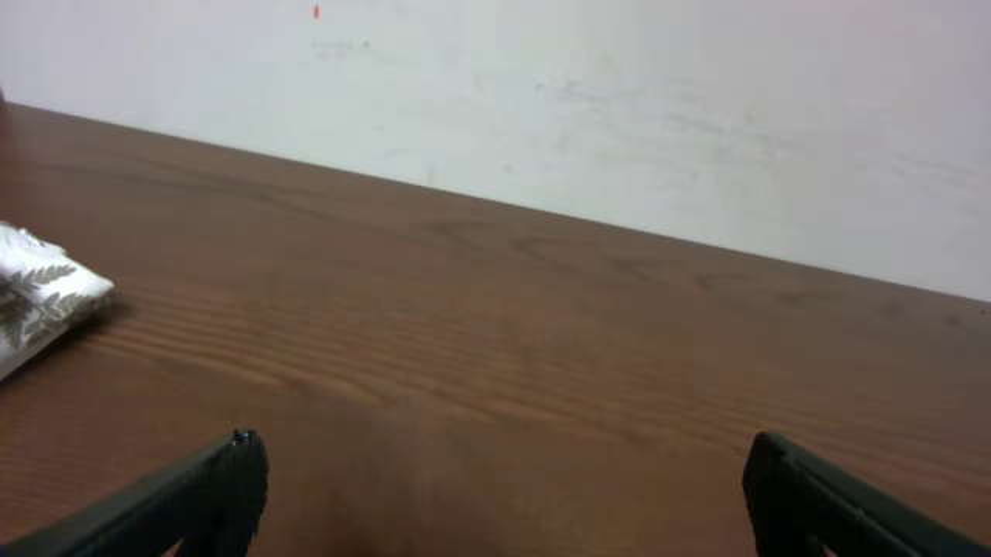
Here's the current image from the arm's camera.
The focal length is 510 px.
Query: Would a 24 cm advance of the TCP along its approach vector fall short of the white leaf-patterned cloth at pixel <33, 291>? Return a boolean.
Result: False
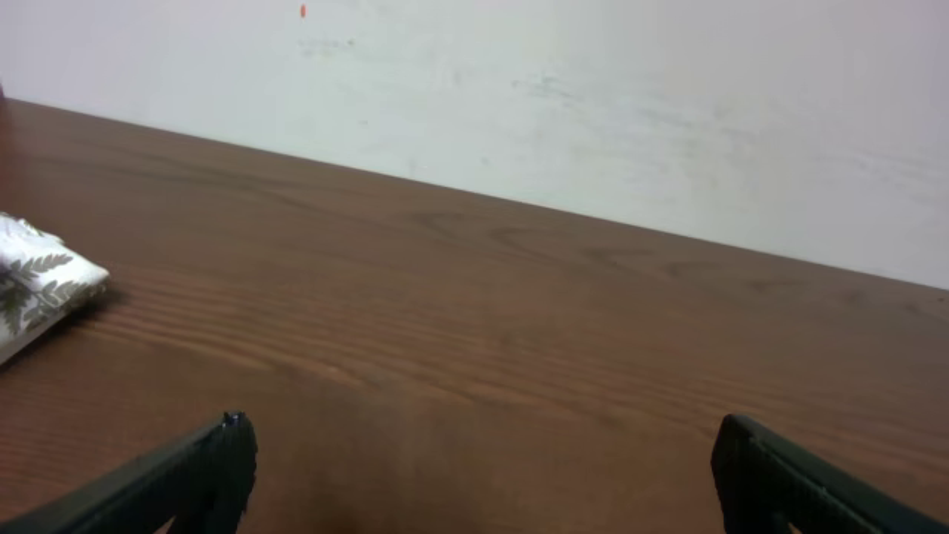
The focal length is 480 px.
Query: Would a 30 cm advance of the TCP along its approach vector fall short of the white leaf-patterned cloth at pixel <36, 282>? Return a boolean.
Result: False
